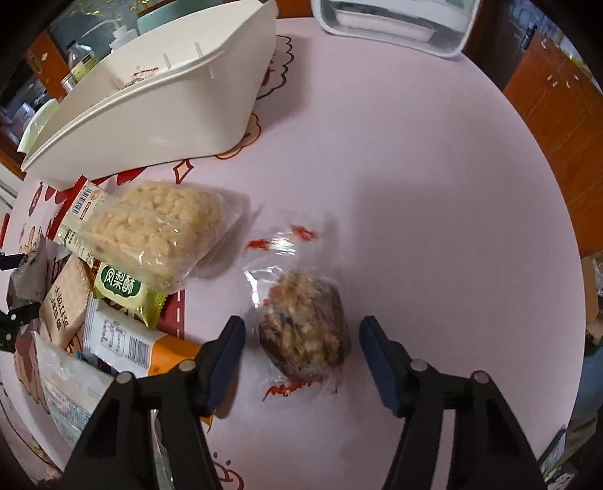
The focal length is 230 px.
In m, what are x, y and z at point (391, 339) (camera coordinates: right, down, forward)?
(0.052, 0.047, 0.122)

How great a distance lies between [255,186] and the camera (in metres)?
0.15

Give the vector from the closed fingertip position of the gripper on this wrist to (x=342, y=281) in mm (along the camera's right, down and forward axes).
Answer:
(22, -24, 3)

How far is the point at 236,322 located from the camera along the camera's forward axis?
10.5 cm

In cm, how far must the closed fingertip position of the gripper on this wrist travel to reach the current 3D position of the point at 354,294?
3.4

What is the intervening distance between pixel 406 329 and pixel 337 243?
0.07 m

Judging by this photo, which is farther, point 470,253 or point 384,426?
point 470,253

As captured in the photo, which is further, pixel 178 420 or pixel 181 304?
pixel 181 304

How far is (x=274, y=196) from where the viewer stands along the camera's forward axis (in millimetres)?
149

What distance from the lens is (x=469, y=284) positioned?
128 mm

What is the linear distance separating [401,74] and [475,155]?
141 mm

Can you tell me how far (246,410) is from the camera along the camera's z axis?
11.3 centimetres

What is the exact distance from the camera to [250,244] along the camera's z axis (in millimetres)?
140

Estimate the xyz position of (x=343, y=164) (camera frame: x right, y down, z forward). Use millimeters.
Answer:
(30, -69, 155)

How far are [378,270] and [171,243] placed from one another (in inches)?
4.55

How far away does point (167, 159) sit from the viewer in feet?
0.51

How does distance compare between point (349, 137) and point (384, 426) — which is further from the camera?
point (349, 137)

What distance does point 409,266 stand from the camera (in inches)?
5.23

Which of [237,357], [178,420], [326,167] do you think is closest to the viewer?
[178,420]

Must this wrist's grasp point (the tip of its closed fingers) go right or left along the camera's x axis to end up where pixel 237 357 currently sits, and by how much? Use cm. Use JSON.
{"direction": "left", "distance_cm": 3.2}

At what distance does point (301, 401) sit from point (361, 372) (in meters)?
0.04

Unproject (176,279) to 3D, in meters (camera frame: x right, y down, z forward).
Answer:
(-0.066, 0.010, 0.108)

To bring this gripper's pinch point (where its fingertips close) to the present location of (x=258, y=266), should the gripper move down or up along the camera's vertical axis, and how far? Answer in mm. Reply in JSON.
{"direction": "up", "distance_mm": 32}

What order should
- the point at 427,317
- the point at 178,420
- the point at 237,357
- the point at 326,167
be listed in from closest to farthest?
the point at 178,420
the point at 237,357
the point at 427,317
the point at 326,167

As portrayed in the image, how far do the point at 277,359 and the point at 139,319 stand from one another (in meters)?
0.11

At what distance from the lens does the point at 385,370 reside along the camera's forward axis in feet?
0.26

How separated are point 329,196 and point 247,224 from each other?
0.06m
